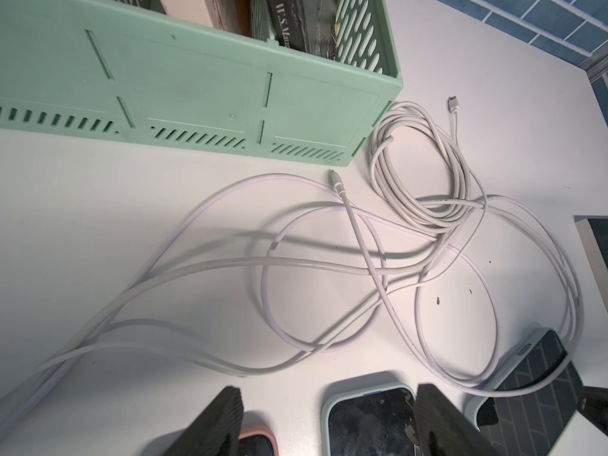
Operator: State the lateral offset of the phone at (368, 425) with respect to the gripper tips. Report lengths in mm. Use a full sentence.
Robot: Compared with the fingertips, the phone at (368, 425) sits off to the side by 28mm right.
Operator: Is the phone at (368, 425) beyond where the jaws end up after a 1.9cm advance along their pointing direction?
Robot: yes
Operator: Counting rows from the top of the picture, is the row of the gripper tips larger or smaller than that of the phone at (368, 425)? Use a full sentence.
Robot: The row number is smaller for the gripper tips.
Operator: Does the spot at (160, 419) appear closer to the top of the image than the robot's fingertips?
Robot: No.
